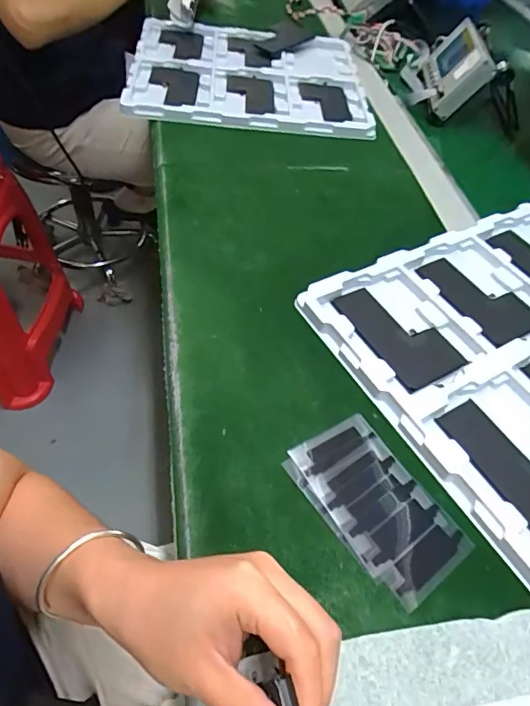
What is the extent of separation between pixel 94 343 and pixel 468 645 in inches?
48.63

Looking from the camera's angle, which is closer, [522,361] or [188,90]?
[522,361]

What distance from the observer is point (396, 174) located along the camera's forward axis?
0.58 m

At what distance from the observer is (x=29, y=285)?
1285 millimetres

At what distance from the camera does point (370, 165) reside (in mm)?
597

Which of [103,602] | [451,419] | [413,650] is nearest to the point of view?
[103,602]

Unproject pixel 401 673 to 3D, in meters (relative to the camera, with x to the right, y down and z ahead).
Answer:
(0.075, 0.177, 0.260)

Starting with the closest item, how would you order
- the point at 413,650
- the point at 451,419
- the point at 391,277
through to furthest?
the point at 413,650, the point at 451,419, the point at 391,277

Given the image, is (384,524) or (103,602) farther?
(384,524)

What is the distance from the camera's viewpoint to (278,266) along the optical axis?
17.19 inches

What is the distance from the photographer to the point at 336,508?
12.13 inches

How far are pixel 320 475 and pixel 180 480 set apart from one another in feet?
0.31

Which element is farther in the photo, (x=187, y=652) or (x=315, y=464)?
(x=315, y=464)

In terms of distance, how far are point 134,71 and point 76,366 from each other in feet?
2.92

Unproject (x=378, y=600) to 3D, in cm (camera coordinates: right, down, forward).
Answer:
(6.7, 14.7, 28.0)

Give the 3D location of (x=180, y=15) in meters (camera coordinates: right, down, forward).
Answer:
(-0.126, -0.503, 0.703)

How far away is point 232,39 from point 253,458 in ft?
2.14

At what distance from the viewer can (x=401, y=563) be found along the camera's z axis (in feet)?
0.96

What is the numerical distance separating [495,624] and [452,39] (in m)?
0.80

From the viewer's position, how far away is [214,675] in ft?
0.67

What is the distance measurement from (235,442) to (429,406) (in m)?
0.15

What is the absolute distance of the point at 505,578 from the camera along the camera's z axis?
0.30 meters

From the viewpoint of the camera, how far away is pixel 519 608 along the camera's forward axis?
28.6cm
